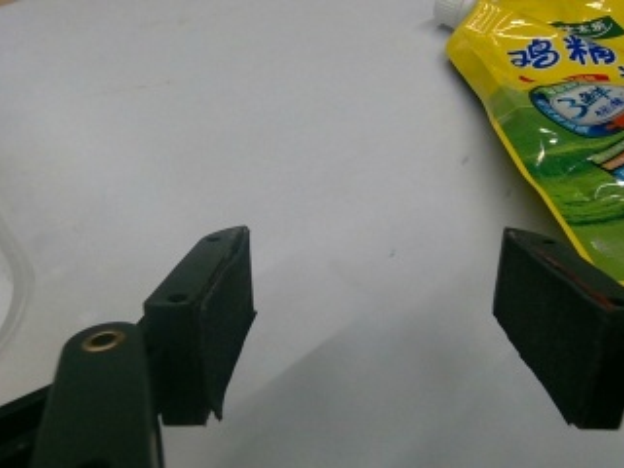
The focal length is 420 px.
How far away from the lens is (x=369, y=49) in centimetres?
22.2

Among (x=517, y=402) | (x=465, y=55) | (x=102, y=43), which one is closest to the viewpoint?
(x=517, y=402)

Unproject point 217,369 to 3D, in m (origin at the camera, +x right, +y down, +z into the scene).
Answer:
(-0.017, 0.024, 0.076)

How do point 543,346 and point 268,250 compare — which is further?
point 268,250

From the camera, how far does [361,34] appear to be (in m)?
0.234

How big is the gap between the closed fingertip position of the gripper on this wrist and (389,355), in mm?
28

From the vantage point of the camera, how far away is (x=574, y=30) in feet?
0.669

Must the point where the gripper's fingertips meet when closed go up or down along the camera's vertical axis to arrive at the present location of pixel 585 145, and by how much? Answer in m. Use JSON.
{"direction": "up", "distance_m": 0.036}

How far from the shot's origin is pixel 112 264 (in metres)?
0.149

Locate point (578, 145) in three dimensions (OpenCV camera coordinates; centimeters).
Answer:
(8.6, -2.9, 13.2)

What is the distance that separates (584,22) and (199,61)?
0.200m

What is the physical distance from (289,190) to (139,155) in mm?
71

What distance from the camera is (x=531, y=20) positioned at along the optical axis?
20.2 centimetres

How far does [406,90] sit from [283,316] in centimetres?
12.6

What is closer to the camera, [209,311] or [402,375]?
[209,311]

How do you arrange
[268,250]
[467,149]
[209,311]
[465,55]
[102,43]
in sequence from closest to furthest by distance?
1. [209,311]
2. [268,250]
3. [467,149]
4. [465,55]
5. [102,43]

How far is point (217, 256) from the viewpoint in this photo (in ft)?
0.277

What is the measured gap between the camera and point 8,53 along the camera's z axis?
25.8cm

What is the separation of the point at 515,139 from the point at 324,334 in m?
0.092

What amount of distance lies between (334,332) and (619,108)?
0.402 ft

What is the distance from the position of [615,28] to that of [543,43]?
4.5cm

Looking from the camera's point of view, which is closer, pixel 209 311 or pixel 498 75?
pixel 209 311

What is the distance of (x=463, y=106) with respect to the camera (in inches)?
7.27

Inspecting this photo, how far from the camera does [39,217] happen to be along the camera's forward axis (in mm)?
167

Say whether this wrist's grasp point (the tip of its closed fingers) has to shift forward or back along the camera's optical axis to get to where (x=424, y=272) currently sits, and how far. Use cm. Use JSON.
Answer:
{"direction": "forward", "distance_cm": 2.1}

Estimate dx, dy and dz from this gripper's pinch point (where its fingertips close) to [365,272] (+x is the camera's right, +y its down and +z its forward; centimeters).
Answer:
(0.2, 0.5, 2.3)

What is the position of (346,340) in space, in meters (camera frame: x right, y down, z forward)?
(0.010, 0.031, 0.122)
